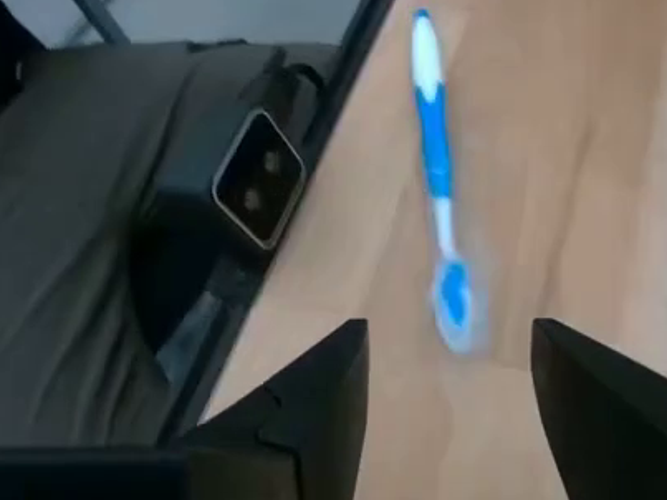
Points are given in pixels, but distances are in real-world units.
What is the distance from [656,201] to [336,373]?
164mm

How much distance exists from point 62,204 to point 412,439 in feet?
1.608

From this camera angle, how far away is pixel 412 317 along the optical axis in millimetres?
196

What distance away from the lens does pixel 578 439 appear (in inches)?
3.11

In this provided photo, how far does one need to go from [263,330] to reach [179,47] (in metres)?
0.528

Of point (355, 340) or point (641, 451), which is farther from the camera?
point (355, 340)

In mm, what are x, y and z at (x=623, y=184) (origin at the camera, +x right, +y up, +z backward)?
(111, 25, -192)

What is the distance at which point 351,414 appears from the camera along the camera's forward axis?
0.275ft

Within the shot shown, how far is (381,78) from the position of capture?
0.256 m

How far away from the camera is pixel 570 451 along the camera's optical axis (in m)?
0.083

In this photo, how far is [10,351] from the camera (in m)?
0.480

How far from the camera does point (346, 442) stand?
8.1 centimetres

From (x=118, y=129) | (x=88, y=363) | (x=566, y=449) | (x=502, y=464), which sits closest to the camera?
(x=566, y=449)

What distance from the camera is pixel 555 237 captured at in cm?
19.1

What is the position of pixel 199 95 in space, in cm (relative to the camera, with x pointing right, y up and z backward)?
(-14.1, 16.6, -59.1)

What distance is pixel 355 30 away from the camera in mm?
276

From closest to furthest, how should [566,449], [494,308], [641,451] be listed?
[641,451], [566,449], [494,308]

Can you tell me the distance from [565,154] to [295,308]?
4.90 inches

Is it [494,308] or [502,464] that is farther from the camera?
[494,308]

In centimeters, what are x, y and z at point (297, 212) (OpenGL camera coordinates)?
(-1.5, 1.6, -23.5)

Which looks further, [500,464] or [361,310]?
[361,310]

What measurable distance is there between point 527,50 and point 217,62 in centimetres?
44.8

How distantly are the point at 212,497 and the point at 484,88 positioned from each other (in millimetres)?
228
